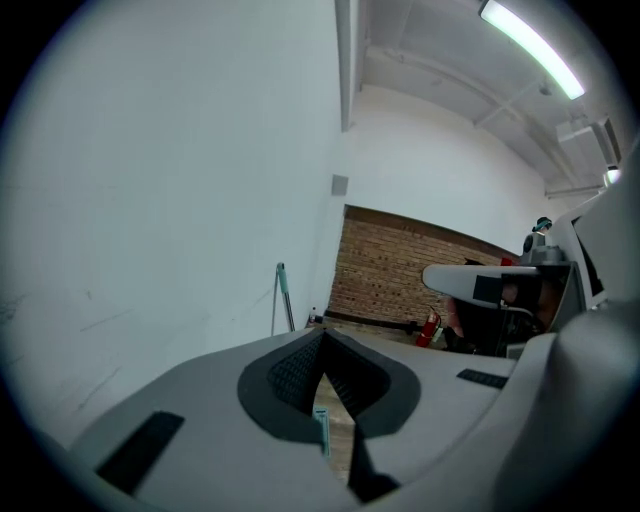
Let me know how far beyond point x=280, y=188 point x=389, y=258 sits along the viewing direction. I need it in metres. A rough figure will do. Digits only.
1.3
Let me know how far beyond point x=232, y=251 point x=359, y=158 sits along the viewing direction. I need it in metres. A rough figure will do. Digits only.
1.2
Let me know how far beyond point x=253, y=153 point x=354, y=210 sits along the viewing direction. I need it in metres. A rough figure will do. Digits only.
1.4
distance camera point x=342, y=314
I need it in metres. A rough figure will do. Digits only.
1.9
